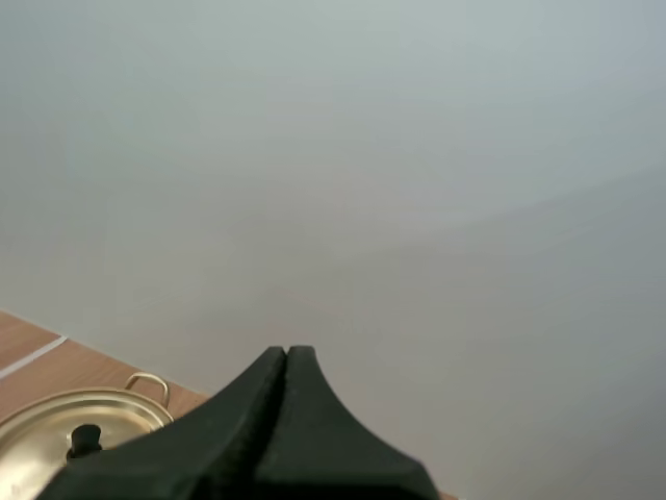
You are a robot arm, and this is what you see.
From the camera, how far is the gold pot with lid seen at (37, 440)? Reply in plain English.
The camera is 359 mm from the gold pot with lid seen at (37, 440).
